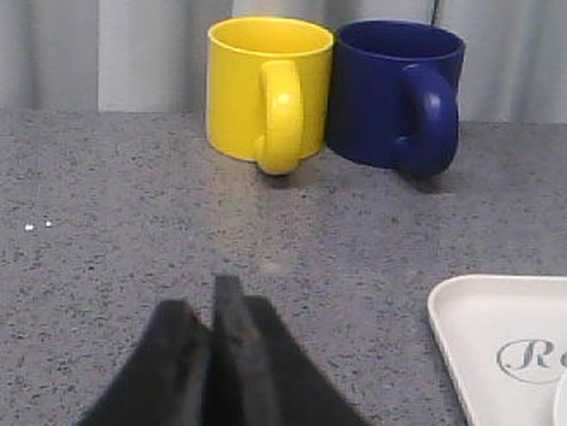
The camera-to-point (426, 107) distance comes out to 54.0 centimeters.
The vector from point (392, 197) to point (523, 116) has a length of 19.3 centimeters.
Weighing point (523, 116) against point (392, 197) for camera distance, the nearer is point (392, 197).
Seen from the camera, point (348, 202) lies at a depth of 55.1 centimeters.
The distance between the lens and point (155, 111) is 66.5 centimeters.
